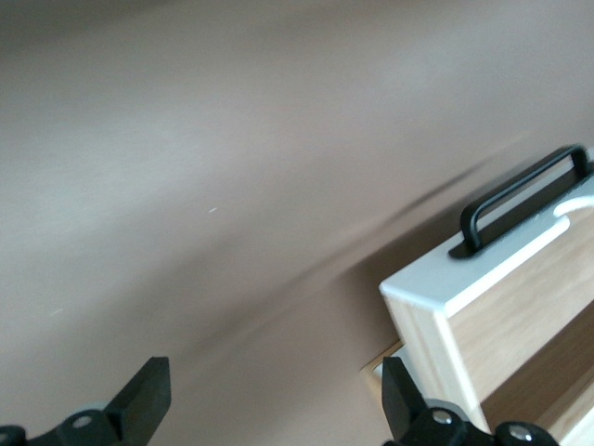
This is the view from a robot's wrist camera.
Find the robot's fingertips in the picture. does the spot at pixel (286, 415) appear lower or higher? The spot at pixel (286, 415) is lower in the picture.
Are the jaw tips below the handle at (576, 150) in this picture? Yes.
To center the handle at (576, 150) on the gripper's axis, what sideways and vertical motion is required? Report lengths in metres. The sideways and vertical offset from the gripper's axis to the handle at (576, 150) is 0.296 m to the right and 0.123 m up.
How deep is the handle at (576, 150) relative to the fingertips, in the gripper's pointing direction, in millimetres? About 216 mm, forward only.
